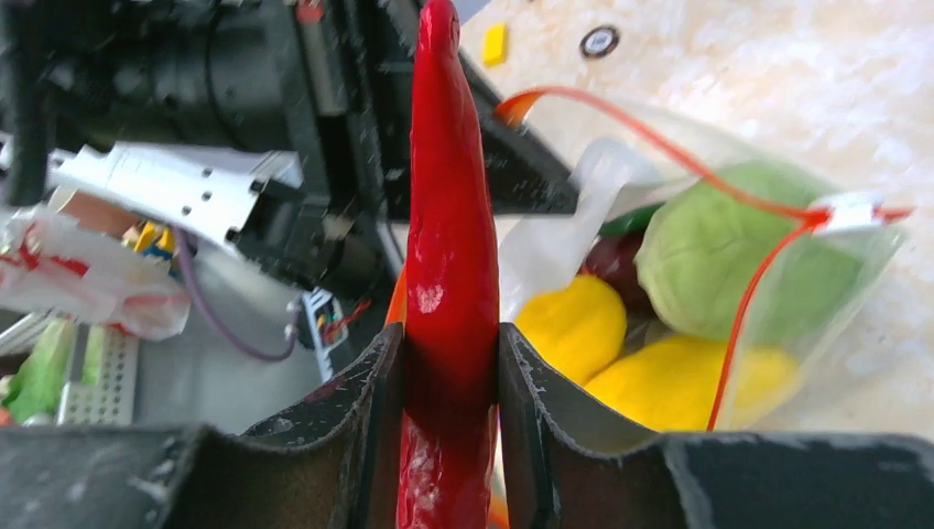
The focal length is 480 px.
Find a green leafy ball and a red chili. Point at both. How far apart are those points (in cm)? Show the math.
Green leafy ball: at (712, 236), depth ≈ 22.1 cm
Red chili: at (452, 276), depth ≈ 11.9 cm
Difference across the image ≈ 11.9 cm
Depth difference = 22.1 − 11.9 = 10.2 cm
Distance = √(difference across the image² + depth difference²) = √(11.9² + 10.2²) = 15.7 cm
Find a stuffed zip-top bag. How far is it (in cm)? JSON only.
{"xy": [763, 248], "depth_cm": 21.3}
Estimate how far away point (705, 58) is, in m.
0.414
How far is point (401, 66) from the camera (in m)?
0.162
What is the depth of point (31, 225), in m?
0.512
